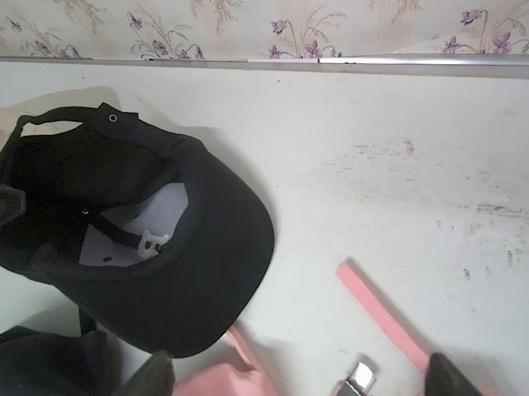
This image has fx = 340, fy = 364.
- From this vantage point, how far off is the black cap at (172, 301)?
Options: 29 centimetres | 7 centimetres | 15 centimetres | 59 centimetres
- 29 centimetres
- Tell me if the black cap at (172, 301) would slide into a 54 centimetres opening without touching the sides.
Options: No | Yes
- Yes
